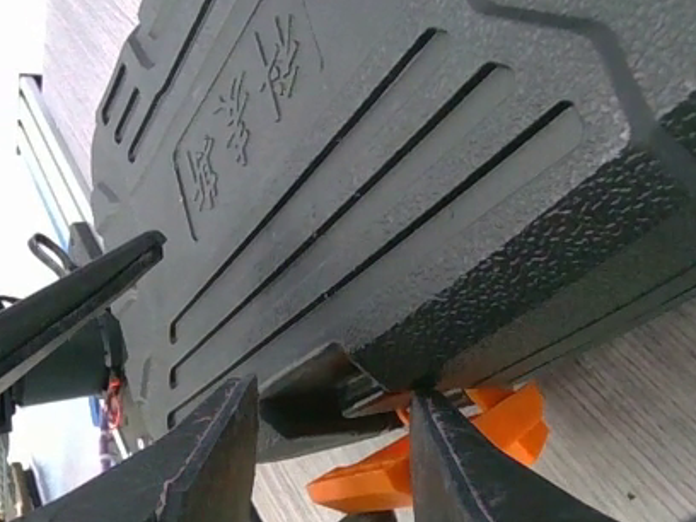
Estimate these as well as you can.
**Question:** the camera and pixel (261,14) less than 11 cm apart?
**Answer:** no

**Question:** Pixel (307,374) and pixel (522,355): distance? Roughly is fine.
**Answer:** 5 cm

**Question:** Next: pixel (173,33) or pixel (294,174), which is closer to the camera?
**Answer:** pixel (294,174)

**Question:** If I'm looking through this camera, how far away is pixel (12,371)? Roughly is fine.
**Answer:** 13 cm

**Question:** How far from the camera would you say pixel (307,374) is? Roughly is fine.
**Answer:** 15 cm

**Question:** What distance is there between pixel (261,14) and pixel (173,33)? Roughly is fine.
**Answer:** 5 cm

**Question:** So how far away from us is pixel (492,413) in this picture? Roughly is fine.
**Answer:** 15 cm

